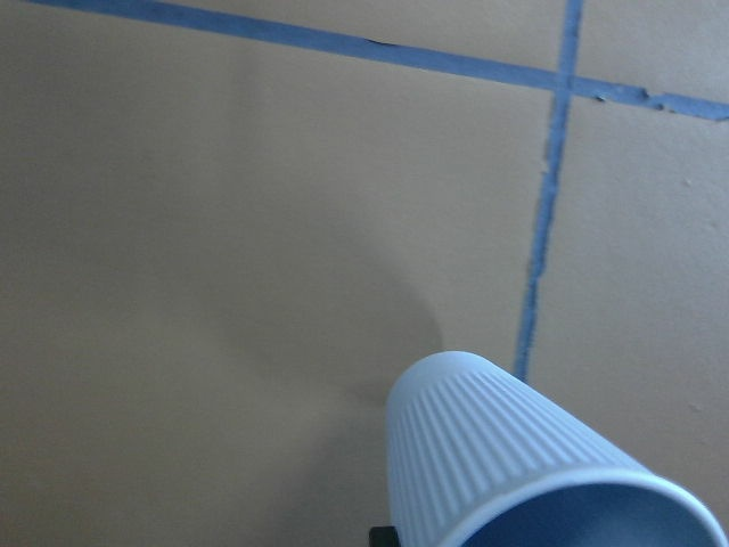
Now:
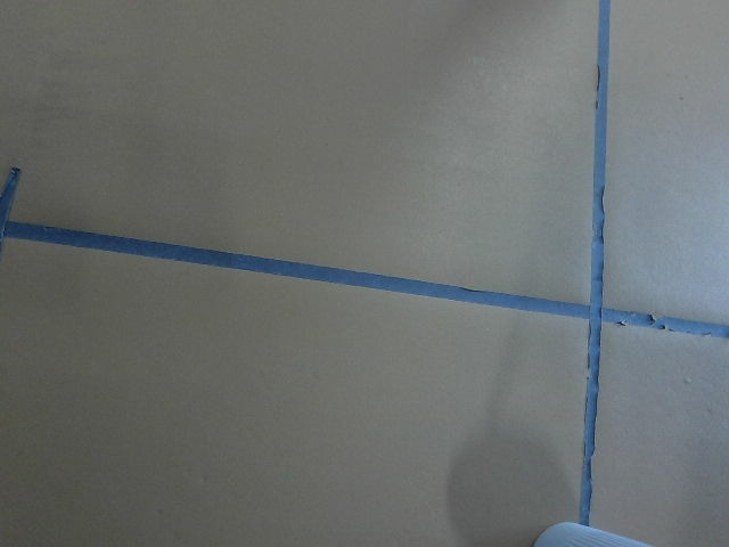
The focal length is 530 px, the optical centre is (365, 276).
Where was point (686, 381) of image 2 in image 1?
[686, 183]
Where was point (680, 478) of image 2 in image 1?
[663, 311]
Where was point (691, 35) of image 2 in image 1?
out of view
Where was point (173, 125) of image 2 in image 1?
out of view
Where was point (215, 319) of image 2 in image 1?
out of view
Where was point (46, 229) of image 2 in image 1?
out of view
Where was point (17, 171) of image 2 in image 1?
out of view
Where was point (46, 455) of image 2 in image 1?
out of view
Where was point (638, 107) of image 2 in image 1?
out of view
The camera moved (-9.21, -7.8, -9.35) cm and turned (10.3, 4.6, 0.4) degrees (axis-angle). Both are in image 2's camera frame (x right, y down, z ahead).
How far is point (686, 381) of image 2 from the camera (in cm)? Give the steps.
In image 1: (686, 183)
Lens distortion: small
With the camera's turn undone = (686, 183) rotated by (-10.3, -4.6, -0.4) degrees = (626, 279)
Parallax in y = 279 - 381 = -102 px
Pixels from centre = 279 - 276 = 3 px
Depth = (focal length · move down - pixels from centre · move ahead) / parallax = (530 · (-7.8) - 3 · (-9.35)) / (-102) = (-4134 - (-28.05)) / (-102) = -4105.95 / (-102) = 40.3 cm
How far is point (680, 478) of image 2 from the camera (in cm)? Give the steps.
In image 1: (663, 311)
Lens distortion: small
With the camera's turn undone = (663, 311) rotated by (-10.3, -4.6, -0.4) degrees = (617, 404)
Parallax in y = 404 - 478 = -74 px
Pixels from centre = 404 - 276 = 128 px
Depth = (focal length · move down - pixels from centre · move ahead) / parallax = (530 · (-7.8) - 128 · (-9.35)) / (-74) = (-4134 - (-1196.8)) / (-74) = -2937.2 / (-74) = 39.7 cm
